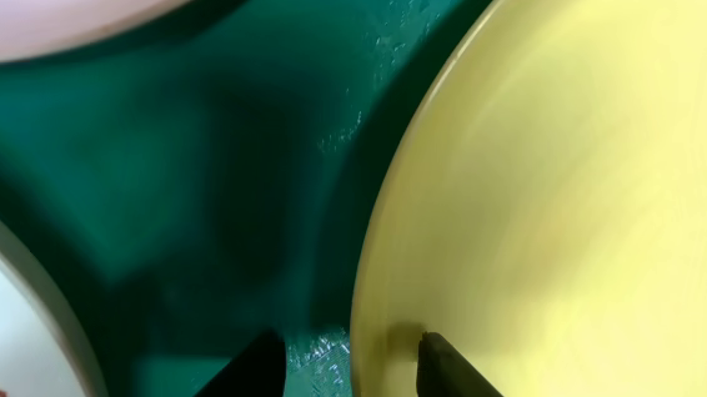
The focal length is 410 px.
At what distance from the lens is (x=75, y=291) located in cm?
9.3

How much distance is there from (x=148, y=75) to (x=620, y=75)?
0.10 meters

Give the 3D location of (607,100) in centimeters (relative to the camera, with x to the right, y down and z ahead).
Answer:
(5.9, -2.3, 9.4)

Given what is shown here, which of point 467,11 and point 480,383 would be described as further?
point 467,11

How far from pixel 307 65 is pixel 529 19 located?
48 millimetres

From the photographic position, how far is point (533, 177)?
0.10 metres

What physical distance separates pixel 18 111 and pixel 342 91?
69mm

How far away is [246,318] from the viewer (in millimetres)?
99

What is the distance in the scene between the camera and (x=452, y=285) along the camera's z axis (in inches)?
3.88

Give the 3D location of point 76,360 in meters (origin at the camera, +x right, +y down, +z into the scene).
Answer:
(-0.063, 0.037, 0.090)

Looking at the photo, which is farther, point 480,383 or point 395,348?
point 395,348

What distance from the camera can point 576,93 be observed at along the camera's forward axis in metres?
0.09

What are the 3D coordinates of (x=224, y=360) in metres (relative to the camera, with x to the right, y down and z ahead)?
(-0.032, 0.041, 0.100)

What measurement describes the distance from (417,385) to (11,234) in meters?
0.10

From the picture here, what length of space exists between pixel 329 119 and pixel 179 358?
2.73 inches

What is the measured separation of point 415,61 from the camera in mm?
90

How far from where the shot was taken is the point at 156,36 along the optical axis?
84mm

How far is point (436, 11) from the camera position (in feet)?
0.29

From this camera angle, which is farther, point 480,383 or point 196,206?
point 196,206

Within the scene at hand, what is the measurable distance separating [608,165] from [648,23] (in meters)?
0.03

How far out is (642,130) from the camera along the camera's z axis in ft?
0.32
